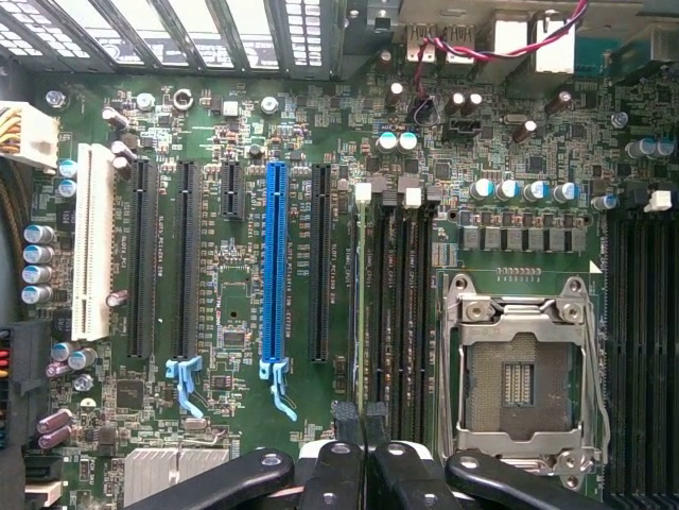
For my lab report, what is the width of the empty processor socket (m)? I'd estimate 0.049m.
If you measured straight from the empty processor socket located at (519, 378) to the motherboard located at (234, 287) with a ruler, what would you get (m)? 0.143m or so.
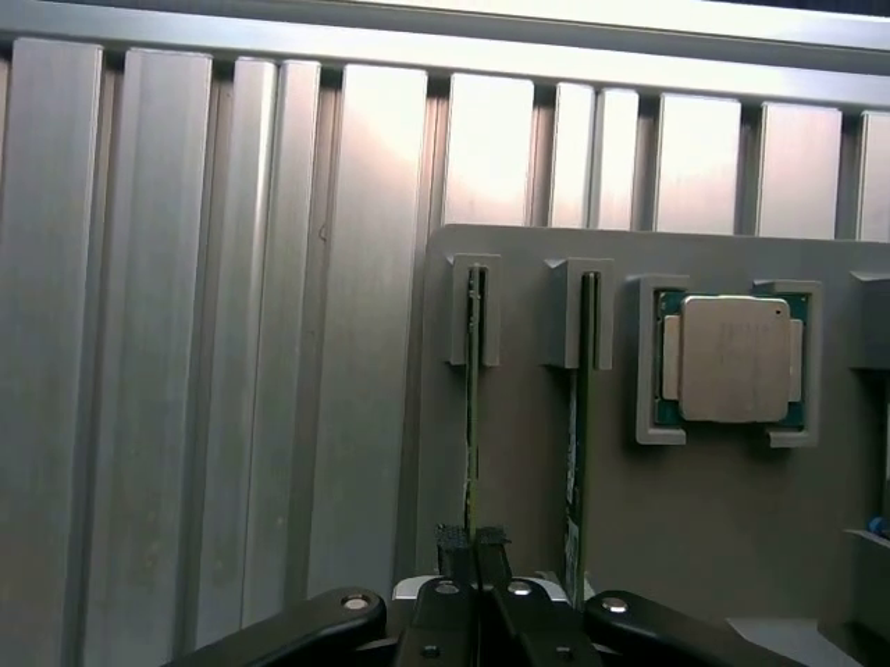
For my lab report, what is the width of the square silvery processor chip (m)? I'd estimate 0.038m.
If you measured straight from the ribbed aluminium table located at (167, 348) to the square silvery processor chip located at (729, 357) with a ruler, what would you get (m)? 0.198m or so.
